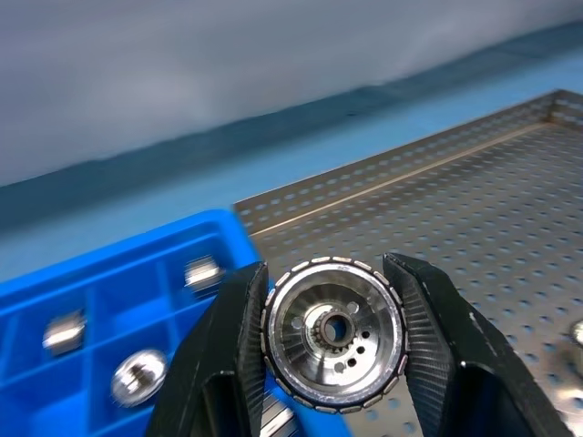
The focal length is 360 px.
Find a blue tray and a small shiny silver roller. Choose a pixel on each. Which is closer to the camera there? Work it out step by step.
Blue tray: at (126, 284), depth: about 26.5 cm
Small shiny silver roller: at (66, 331), depth: about 24.1 cm
Depths: 24.1 < 26.5
Answer: small shiny silver roller
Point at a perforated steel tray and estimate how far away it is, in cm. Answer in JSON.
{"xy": [480, 198], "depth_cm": 36.5}
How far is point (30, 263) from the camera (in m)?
0.350
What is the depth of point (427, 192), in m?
0.380
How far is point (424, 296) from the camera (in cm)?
7.8
